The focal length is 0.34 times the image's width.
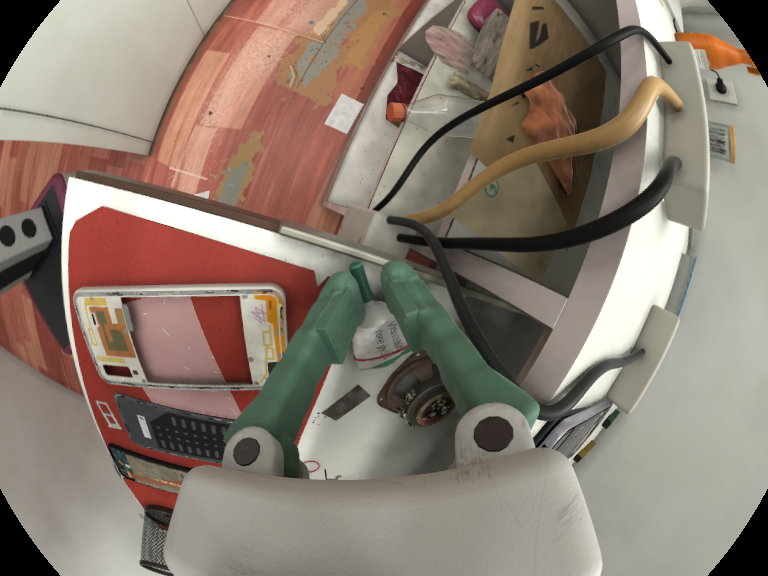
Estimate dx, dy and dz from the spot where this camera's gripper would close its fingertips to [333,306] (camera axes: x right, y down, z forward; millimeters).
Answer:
(-16, 7, -25)

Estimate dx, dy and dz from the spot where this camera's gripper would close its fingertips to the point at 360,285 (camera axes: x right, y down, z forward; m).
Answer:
(-0.007, -0.003, 0.010)

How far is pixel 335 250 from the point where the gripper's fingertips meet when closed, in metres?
0.031

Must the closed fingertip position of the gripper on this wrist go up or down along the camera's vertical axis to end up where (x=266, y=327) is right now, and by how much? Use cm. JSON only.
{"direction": "down", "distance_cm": 2.2}

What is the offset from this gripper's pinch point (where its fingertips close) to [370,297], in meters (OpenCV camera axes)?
(-0.002, 0.004, 0.015)

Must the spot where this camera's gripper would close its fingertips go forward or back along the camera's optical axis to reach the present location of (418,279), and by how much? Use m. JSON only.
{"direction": "back", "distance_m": 0.019}

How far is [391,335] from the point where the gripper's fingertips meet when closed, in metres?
0.043

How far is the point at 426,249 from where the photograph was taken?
8.36 inches

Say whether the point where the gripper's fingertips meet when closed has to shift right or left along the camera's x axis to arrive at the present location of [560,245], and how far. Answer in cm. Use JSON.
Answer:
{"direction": "right", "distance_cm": 8.1}

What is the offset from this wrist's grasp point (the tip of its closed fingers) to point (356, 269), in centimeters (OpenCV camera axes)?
(-0.9, -1.1, 0.5)

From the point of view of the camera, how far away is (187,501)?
31mm

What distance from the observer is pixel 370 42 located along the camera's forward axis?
0.583 m

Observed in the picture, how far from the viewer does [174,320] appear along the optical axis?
123 mm

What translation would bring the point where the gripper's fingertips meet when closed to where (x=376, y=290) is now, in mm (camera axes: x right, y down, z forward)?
(1, 0, 32)

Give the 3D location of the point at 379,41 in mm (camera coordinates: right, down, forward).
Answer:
(-15, -813, 589)

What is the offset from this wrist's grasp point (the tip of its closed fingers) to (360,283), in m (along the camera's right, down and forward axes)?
(-0.007, -0.004, 0.009)

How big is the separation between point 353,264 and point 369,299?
2.3 centimetres

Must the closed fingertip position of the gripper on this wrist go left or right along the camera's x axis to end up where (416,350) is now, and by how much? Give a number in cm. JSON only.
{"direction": "right", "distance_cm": 1.9}
